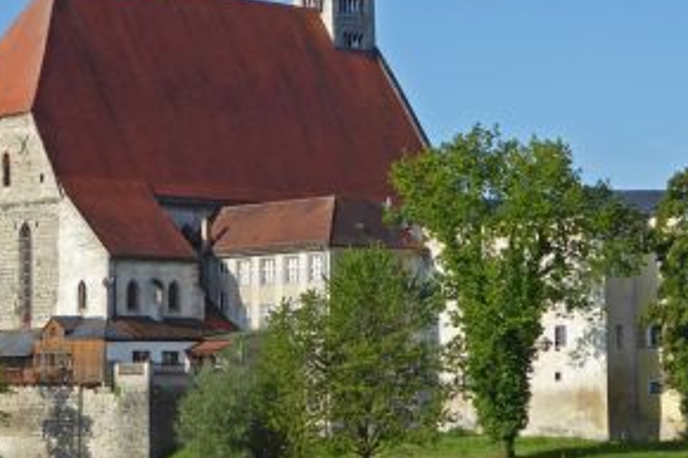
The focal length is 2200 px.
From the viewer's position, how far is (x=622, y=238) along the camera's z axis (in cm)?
7694

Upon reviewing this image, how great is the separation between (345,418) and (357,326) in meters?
3.21

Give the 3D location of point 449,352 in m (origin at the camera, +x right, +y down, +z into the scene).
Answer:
(3.36, 3.93, 70.04)

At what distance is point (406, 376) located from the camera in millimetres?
64311

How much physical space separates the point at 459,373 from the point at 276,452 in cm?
1452

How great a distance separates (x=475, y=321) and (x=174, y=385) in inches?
455

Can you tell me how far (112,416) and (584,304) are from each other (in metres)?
17.4

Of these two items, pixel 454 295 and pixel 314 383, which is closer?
pixel 314 383

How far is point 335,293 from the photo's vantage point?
6652cm

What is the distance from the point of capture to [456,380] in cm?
6898

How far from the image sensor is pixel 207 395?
6260 cm

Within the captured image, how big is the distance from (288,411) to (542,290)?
55.3ft

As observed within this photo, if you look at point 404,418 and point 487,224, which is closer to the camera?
point 404,418

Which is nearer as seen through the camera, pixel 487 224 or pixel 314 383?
pixel 314 383

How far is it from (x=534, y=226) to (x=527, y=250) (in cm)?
90

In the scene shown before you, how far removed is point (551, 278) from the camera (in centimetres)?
7754

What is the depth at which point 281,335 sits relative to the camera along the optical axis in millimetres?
64729

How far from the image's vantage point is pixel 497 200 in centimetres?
7812

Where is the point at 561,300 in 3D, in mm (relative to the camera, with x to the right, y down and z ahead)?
(7624, 2500, 77230)

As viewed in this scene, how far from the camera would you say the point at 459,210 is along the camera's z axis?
253ft

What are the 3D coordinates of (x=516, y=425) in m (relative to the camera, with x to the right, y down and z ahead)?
(5.84, 6.69, 74.71)
